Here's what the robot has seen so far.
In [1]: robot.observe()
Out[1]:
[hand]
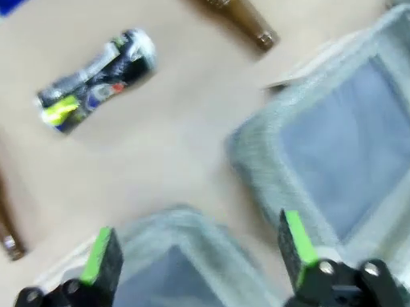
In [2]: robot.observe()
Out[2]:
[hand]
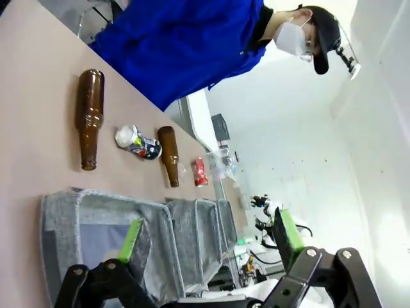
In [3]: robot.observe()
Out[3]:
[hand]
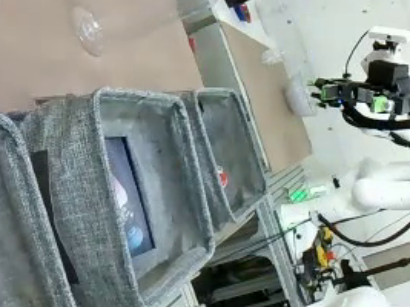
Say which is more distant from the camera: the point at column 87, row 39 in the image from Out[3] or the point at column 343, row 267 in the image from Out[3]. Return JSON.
{"value": "point at column 343, row 267 in the image from Out[3]"}
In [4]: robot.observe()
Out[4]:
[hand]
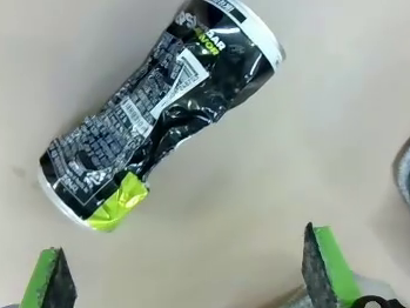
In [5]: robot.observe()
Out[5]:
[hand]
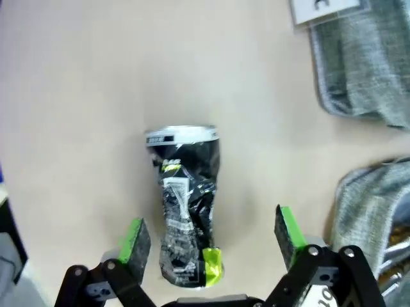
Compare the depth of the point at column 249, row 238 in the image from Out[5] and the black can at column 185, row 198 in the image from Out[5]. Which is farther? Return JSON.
{"value": "point at column 249, row 238 in the image from Out[5]"}
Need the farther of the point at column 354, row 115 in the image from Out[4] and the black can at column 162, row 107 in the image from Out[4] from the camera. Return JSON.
{"value": "point at column 354, row 115 in the image from Out[4]"}
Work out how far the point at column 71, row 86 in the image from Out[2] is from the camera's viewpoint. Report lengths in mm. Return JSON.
{"value_mm": 382}
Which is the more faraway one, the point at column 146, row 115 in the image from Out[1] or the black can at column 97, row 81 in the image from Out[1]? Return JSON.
{"value": "point at column 146, row 115 in the image from Out[1]"}
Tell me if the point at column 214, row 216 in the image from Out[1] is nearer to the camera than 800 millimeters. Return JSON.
{"value": true}
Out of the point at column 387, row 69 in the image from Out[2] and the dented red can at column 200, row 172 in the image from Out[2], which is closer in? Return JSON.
{"value": "dented red can at column 200, row 172 in the image from Out[2]"}
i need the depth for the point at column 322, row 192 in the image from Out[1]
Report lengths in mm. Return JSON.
{"value_mm": 321}
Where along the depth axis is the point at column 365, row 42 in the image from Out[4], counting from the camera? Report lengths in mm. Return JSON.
{"value_mm": 240}
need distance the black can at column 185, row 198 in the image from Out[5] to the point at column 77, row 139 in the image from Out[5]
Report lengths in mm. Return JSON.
{"value_mm": 115}
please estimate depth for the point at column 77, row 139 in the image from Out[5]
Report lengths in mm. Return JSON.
{"value_mm": 188}
